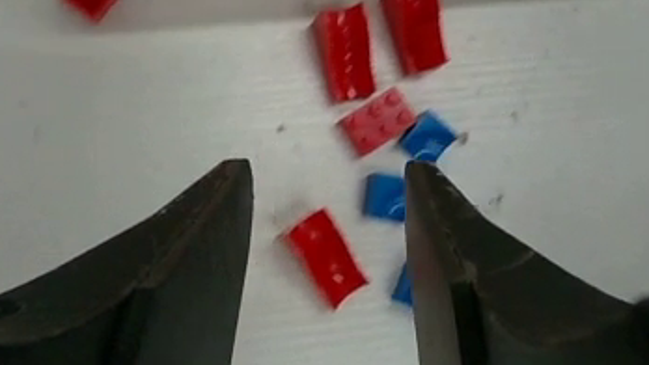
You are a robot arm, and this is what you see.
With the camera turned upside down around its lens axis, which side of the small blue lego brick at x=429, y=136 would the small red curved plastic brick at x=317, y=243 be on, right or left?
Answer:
right
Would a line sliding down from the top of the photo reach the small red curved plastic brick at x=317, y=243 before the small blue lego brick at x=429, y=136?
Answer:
no
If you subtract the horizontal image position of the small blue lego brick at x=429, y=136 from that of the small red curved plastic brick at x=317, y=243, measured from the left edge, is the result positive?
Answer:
no
